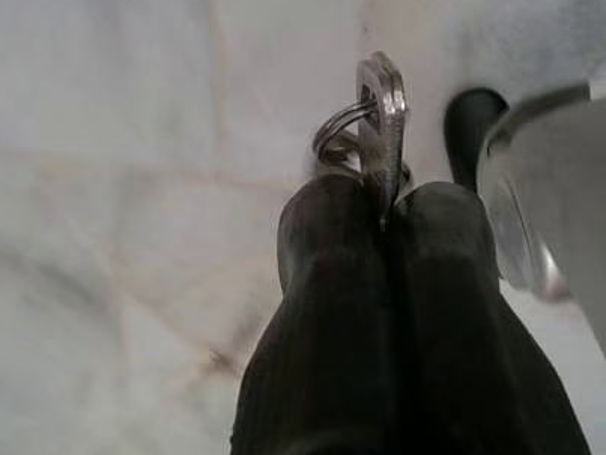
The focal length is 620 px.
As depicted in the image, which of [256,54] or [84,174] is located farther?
[84,174]

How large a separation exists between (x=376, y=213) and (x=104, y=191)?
0.62 m

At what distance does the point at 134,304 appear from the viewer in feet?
2.35

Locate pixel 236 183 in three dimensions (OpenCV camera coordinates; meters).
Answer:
(-0.069, -0.046, 0.647)

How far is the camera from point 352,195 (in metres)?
0.09

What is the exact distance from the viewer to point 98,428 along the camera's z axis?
2.634ft

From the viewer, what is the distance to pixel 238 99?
617 millimetres

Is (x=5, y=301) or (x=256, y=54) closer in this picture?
(x=256, y=54)

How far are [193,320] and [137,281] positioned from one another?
7.7 cm

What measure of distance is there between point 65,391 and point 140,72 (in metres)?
0.42

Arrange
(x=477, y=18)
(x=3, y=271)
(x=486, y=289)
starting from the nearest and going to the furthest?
1. (x=486, y=289)
2. (x=477, y=18)
3. (x=3, y=271)

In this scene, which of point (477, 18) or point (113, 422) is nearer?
point (477, 18)

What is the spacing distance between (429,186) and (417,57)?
52.7cm

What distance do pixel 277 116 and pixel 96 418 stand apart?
1.507ft

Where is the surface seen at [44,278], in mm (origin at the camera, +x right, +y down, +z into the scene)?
(-299, 59, 727)

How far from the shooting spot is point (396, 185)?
86mm

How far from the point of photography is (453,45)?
1.887 ft

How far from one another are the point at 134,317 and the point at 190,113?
0.25m

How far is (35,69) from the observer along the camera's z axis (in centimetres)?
63.6

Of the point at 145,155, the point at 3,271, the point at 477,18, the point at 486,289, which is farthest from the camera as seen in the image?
the point at 3,271

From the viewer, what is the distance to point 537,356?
0.210ft

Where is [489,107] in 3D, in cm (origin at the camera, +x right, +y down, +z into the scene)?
(17.9, -11.5, 57.4)

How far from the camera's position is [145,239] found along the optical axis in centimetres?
68.4
